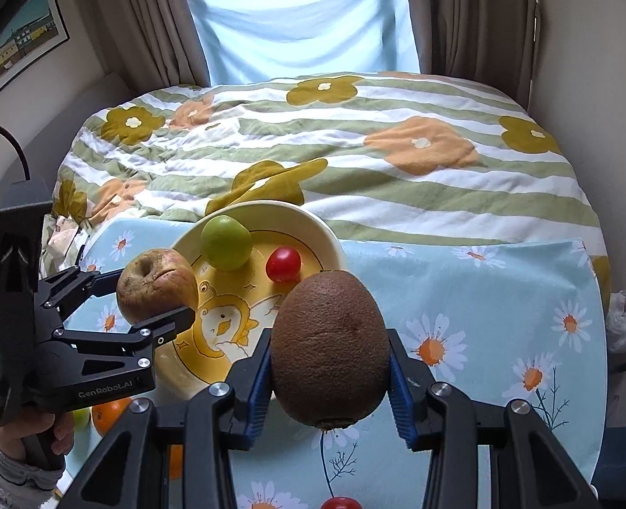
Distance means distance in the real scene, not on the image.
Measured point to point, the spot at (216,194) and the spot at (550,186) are 0.821 m apart.
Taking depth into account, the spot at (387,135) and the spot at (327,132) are 0.162 m apart.
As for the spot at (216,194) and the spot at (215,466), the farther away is the spot at (216,194).
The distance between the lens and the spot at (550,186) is 0.438 m.
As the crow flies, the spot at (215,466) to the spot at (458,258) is 0.261 m.
